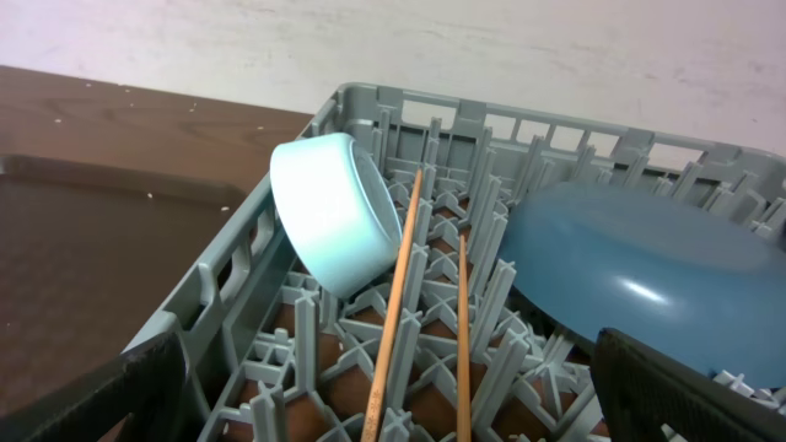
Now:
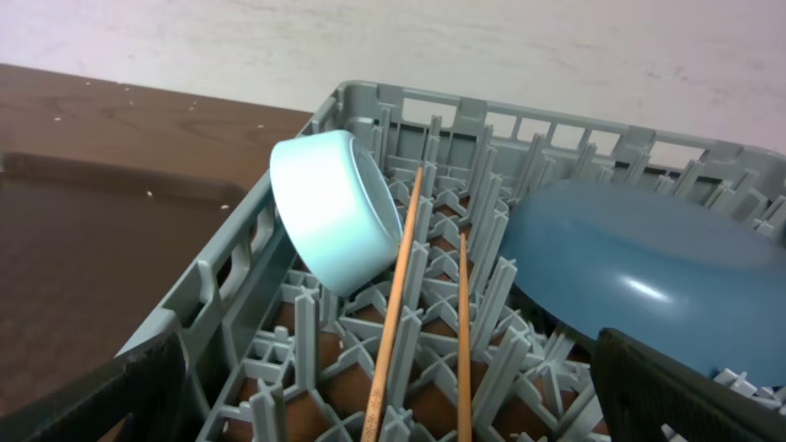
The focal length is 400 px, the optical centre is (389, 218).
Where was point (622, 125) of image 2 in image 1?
[620, 127]
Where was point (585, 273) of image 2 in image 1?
[583, 275]
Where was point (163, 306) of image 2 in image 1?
[164, 309]
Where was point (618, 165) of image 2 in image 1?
[617, 166]
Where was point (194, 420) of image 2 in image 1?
[195, 421]
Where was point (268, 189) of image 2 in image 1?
[268, 192]
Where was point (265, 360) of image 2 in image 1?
[266, 362]
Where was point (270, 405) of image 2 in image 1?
[271, 407]
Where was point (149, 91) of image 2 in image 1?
[149, 93]
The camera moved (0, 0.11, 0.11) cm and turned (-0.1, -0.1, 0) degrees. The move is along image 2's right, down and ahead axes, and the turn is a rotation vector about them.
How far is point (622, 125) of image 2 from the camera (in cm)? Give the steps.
In image 1: (620, 127)
Lens distortion: small
With the camera's turn undone = (620, 127) rotated by (0.1, 0.1, 0) degrees = (621, 126)
Disparity in x = 621 - 622 = -1 px, too small to triangulate
Depth by eye ≈ 43.6 cm
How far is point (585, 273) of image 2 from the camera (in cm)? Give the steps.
In image 1: (583, 275)
Lens distortion: small
With the camera's turn undone = (583, 275) rotated by (0.1, 0.1, 0) degrees = (584, 274)
Disparity in x = 584 - 585 = -1 px, too small to triangulate
Depth by eye ≈ 22.9 cm
